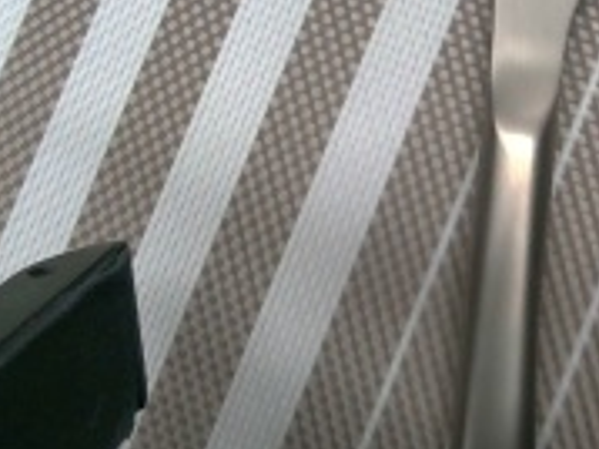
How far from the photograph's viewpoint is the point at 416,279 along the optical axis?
113 millimetres

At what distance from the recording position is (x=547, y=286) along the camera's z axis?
10.8cm

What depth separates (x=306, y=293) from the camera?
11.7cm

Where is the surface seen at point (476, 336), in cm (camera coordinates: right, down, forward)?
(2.7, 1.7, 10.9)

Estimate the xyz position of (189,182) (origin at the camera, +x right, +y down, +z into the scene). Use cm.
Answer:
(-1.7, -0.7, 12.3)

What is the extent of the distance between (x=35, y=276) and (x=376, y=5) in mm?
66

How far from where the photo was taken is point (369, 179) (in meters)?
0.116

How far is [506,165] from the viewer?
4.23 inches

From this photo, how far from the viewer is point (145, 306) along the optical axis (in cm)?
12.3

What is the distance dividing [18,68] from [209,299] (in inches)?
2.00

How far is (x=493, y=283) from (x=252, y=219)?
0.130 ft

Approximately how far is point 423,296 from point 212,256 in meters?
0.034

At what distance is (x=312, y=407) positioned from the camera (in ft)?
0.380

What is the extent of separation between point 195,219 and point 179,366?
2.4 centimetres

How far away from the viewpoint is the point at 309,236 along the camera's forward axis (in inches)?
4.62

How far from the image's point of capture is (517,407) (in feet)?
0.351

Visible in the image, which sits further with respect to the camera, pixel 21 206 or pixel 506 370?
pixel 21 206

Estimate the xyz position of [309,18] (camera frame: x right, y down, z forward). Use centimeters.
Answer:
(0.2, -3.3, 11.9)

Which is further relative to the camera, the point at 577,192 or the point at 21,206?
the point at 21,206

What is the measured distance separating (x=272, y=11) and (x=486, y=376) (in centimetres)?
6.8
